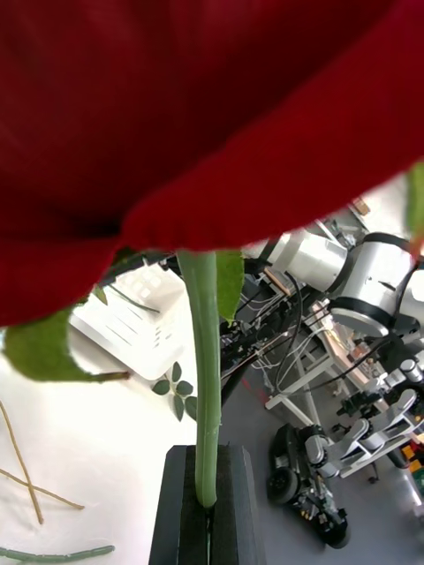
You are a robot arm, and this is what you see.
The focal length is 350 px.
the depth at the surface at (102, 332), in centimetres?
65.3 cm
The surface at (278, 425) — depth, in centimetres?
271.9 cm
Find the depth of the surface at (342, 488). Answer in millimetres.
2824 mm
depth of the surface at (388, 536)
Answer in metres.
2.875 m
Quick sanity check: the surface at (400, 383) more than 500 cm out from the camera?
No
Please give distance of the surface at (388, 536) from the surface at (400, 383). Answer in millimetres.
1815 mm
